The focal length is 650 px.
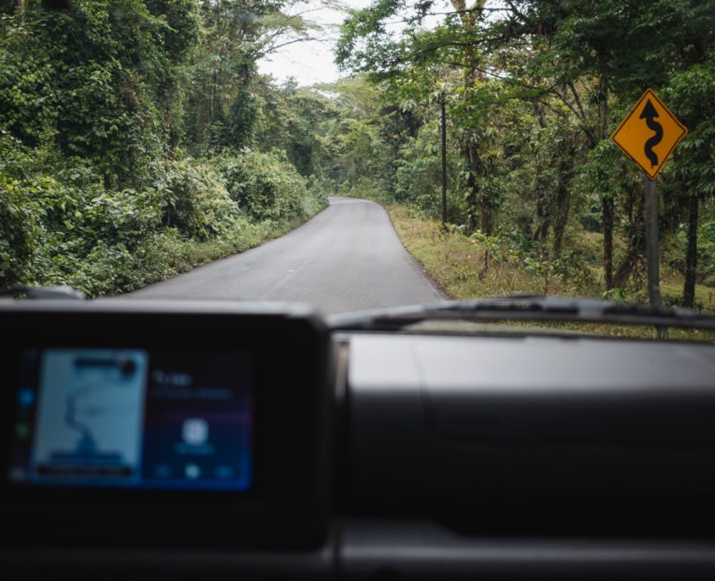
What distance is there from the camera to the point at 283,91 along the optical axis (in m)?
46.8

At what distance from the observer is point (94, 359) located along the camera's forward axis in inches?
56.0

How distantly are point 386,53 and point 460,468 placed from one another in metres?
14.2

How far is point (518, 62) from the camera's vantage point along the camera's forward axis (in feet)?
52.3

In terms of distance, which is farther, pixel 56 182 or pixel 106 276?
pixel 56 182

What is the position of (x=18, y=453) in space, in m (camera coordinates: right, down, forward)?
(-0.74, 0.36, 1.40)

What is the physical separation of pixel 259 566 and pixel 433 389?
0.57 meters

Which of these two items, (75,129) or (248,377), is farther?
(75,129)

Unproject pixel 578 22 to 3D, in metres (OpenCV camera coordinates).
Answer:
(3.55, -4.30, 10.43)

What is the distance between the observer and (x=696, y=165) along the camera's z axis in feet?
31.0

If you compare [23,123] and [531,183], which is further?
[531,183]

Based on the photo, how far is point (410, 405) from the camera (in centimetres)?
159

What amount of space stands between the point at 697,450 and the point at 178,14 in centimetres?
2323

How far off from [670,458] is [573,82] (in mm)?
13139

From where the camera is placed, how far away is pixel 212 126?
117ft

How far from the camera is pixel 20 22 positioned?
58.0 ft

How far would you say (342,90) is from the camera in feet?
186

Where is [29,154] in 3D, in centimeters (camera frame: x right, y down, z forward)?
(-792, -327, 1527)

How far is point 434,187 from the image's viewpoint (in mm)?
36583

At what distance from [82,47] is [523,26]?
12.0m

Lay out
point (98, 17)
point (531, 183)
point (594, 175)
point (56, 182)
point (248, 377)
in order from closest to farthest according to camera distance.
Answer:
point (248, 377), point (594, 175), point (56, 182), point (98, 17), point (531, 183)

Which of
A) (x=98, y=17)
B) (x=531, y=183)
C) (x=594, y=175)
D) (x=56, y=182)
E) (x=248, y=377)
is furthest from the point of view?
(x=531, y=183)

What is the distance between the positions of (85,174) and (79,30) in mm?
4334
